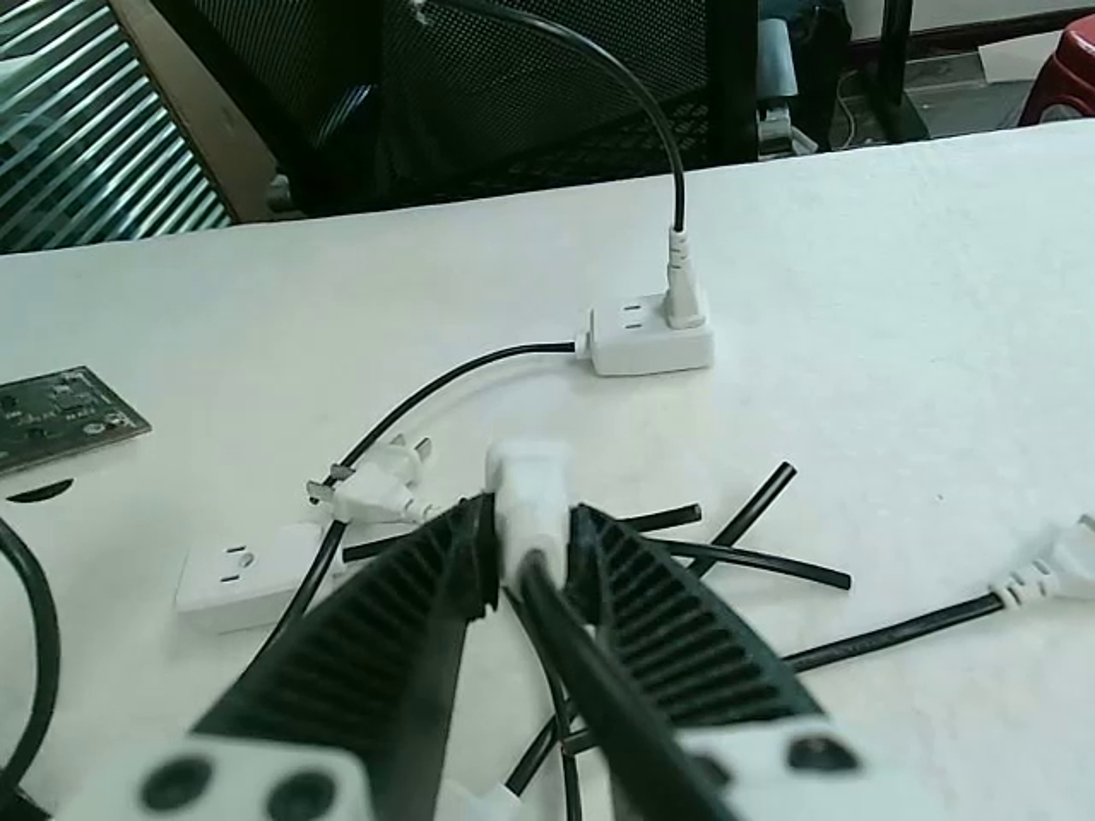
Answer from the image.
<question>What's the camera depth reading for the white connector at column 659, row 332, in cm?</question>
<answer>29.3</answer>
<question>What's the camera depth reading for the white plug at column 236, row 585, in cm?</question>
<answer>25.2</answer>
<question>What's the grasp width for the white plug at column 236, row 585, in cm?</question>
<answer>2.7</answer>
<question>I'm wondering how far the white plug at column 236, row 585 is from the white connector at column 659, row 332. I need it in cm.</question>
<answer>17.2</answer>
<question>I need the length of the white plug at column 236, row 585. I need it in cm.</question>
<answer>4.5</answer>
